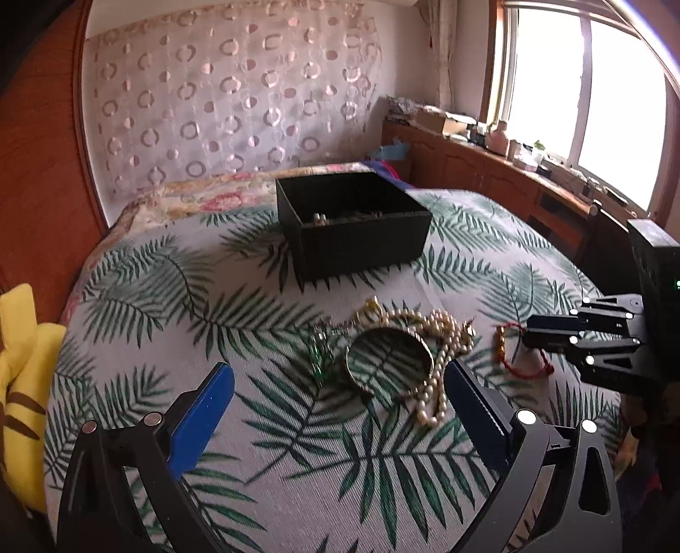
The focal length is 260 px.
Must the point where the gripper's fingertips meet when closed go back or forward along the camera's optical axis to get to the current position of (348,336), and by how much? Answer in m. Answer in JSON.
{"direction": "forward", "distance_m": 0.062}

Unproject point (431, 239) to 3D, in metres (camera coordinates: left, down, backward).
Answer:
(-0.112, -0.061, -0.304)

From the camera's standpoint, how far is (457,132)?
4.825 ft

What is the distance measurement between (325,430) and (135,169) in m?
2.25

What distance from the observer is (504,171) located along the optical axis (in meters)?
1.12

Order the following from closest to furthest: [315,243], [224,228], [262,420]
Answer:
[262,420], [315,243], [224,228]

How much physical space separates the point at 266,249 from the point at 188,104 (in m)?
1.93

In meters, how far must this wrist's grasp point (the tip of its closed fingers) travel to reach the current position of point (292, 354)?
0.06

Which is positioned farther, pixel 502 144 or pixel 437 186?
pixel 437 186

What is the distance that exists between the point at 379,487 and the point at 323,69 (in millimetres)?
2256

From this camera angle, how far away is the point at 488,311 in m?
0.22

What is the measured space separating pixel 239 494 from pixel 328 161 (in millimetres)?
2275

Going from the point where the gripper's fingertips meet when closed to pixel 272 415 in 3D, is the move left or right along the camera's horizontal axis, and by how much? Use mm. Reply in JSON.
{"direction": "left", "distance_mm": 41}

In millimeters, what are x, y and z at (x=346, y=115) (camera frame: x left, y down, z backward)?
(-56, -1426, -1799)

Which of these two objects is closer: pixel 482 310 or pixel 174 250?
pixel 482 310

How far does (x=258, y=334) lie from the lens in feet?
0.62

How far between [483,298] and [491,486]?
6.92 inches

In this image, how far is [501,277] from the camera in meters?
0.26

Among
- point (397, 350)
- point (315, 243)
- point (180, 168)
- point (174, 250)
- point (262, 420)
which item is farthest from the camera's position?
point (180, 168)

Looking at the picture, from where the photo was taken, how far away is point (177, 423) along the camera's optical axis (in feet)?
0.20

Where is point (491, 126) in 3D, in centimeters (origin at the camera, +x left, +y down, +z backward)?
(-105.4, -112.7, -132.2)

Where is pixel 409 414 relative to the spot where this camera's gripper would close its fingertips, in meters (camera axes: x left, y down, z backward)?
(-0.044, 0.044, -0.017)

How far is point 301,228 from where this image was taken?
0.19 metres

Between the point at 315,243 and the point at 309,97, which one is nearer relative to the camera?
the point at 315,243

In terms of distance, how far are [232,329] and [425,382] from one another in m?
0.15

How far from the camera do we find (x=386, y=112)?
1.90 metres

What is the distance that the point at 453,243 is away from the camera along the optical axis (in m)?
0.30
